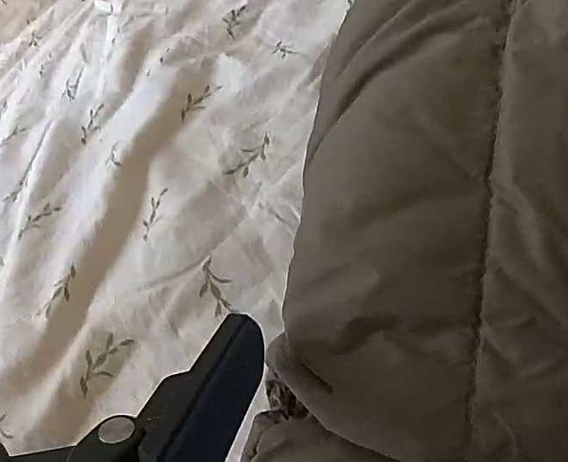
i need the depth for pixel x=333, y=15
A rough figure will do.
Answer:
about 0.28 m
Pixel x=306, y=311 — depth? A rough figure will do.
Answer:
about 0.13 m
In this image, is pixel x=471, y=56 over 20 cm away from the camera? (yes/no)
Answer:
no
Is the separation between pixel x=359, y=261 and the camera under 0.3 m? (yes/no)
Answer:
yes
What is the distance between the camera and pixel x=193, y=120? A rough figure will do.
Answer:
about 0.26 m
